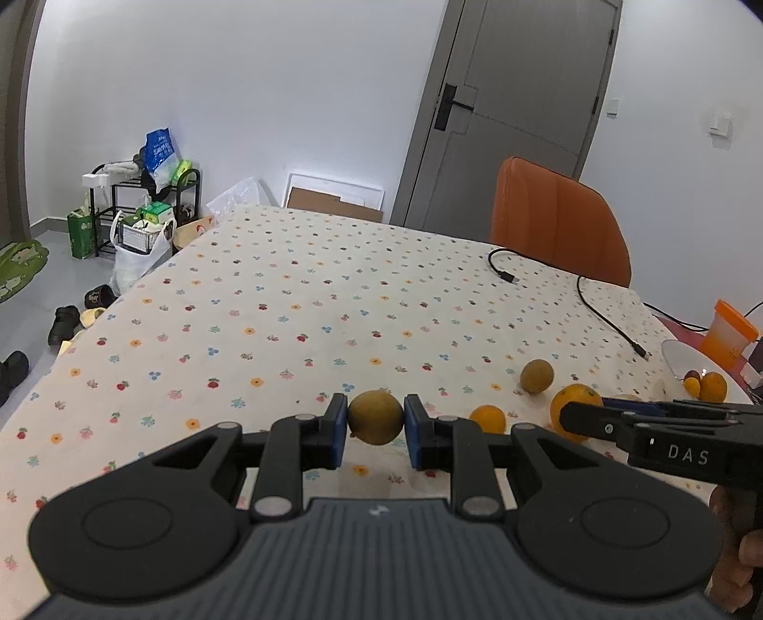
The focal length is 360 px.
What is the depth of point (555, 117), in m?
1.385
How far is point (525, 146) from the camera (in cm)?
147.8
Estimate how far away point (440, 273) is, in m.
0.398
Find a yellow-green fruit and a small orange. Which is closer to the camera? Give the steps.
Yellow-green fruit: pixel (375, 414), depth ≈ 13.0 cm
Small orange: pixel (489, 416), depth ≈ 18.9 cm
Depths: 13.0 < 18.9
Closer: yellow-green fruit
